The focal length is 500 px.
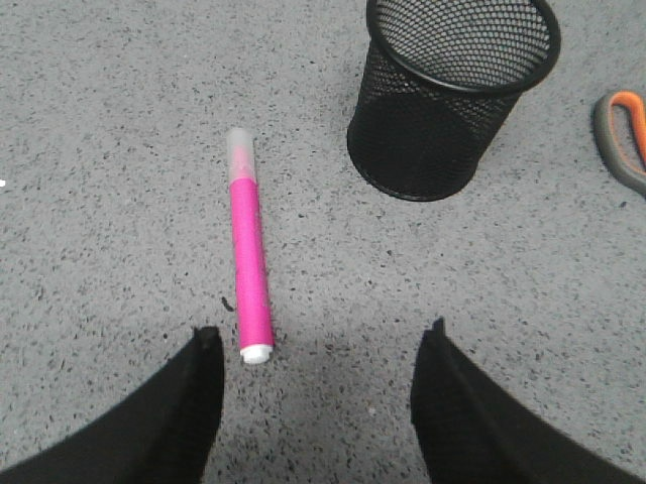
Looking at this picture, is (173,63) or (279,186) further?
(173,63)

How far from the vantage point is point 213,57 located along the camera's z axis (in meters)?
0.323

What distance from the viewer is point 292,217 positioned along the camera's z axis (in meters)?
0.276

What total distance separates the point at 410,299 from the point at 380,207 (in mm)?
56

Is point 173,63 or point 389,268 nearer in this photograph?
point 389,268

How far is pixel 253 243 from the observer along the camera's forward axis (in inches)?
9.98

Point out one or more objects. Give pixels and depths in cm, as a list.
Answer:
- pen [248,259]: 24.9 cm
- scissors [624,130]: 32.4 cm
- bin [450,90]: 20.6 cm

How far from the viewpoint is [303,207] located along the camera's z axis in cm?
27.9

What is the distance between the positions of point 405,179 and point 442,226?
0.112ft

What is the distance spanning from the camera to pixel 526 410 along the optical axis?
82 millimetres

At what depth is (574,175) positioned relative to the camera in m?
0.304

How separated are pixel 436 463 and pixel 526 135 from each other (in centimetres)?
26.2

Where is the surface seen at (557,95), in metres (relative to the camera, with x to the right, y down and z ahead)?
(0.156, -0.084, 0.334)

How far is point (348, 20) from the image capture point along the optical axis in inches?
13.76

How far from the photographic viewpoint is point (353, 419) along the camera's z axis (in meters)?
0.231

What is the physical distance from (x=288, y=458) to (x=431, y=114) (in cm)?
16.7

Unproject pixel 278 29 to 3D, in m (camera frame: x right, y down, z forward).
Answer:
(-0.031, -0.131, 0.339)

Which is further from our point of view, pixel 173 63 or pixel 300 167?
pixel 173 63
